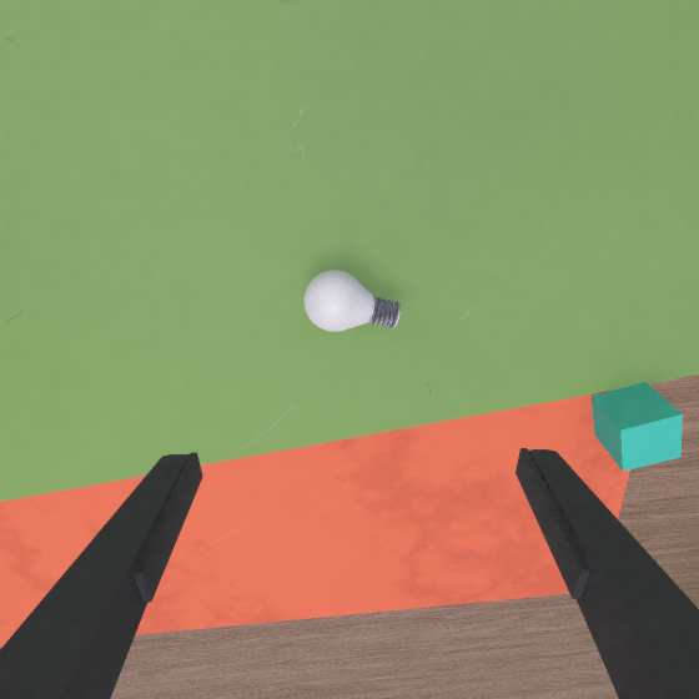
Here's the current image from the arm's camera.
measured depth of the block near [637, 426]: 234 mm.
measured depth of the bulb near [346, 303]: 200 mm.
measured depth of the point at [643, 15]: 174 mm.
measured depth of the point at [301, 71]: 181 mm.
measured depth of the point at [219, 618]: 364 mm.
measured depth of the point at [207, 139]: 192 mm.
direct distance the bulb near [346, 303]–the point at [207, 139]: 93 mm.
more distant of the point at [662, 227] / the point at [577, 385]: The point at [577, 385].
